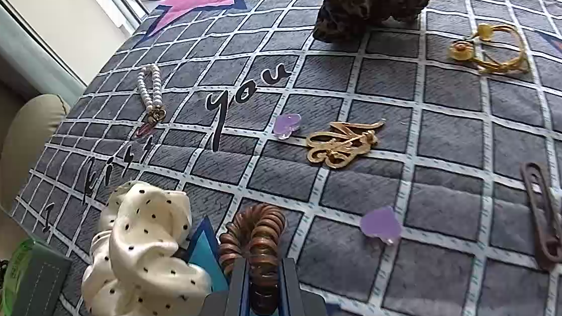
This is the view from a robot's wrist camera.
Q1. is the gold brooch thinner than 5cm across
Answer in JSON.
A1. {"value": true}

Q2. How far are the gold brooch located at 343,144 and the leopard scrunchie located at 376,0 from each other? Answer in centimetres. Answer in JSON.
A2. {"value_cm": 10.6}

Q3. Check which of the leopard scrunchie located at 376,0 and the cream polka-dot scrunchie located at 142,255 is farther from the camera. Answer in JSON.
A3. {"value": "leopard scrunchie"}

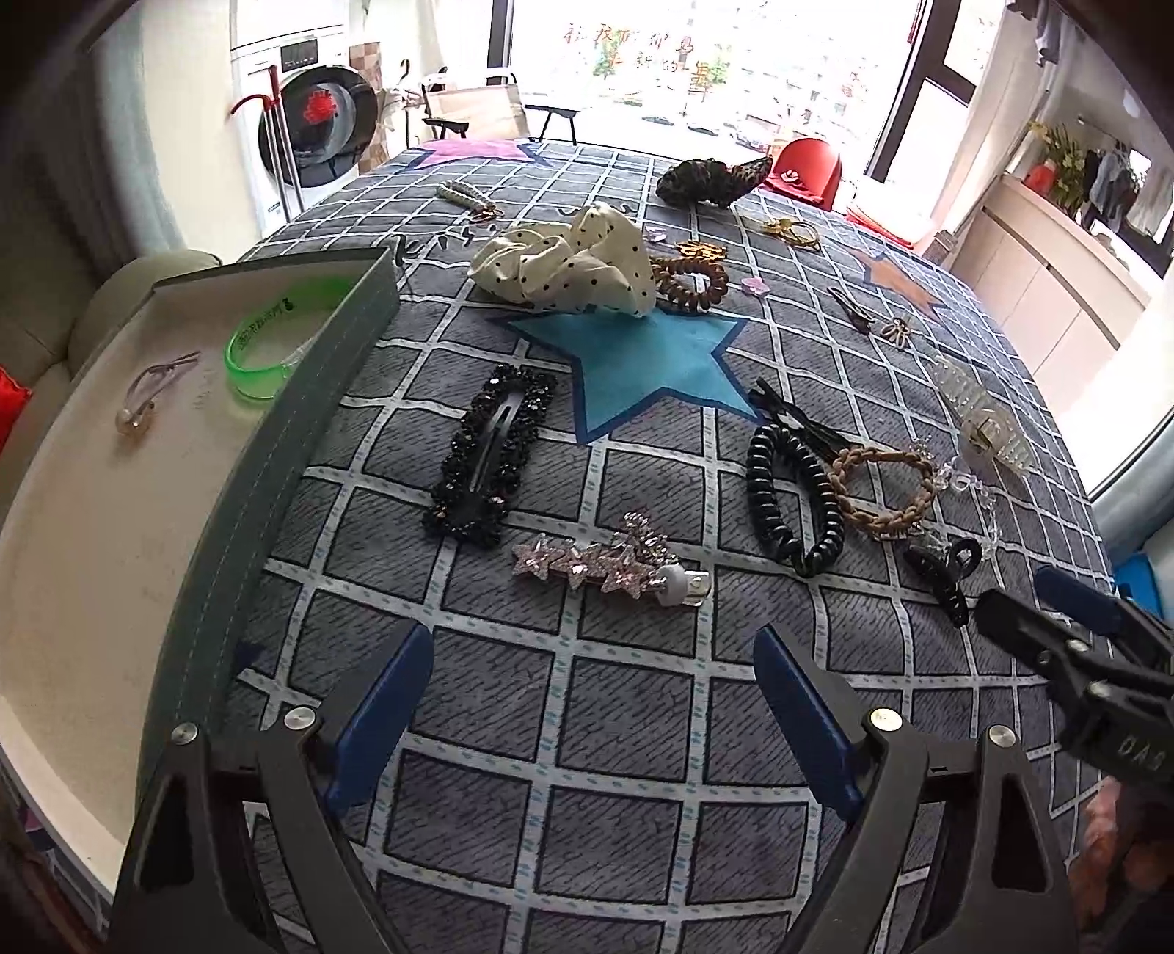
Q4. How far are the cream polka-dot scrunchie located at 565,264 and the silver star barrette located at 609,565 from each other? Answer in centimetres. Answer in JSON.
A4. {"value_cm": 12.9}

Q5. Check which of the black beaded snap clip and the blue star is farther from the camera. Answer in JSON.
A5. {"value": "blue star"}

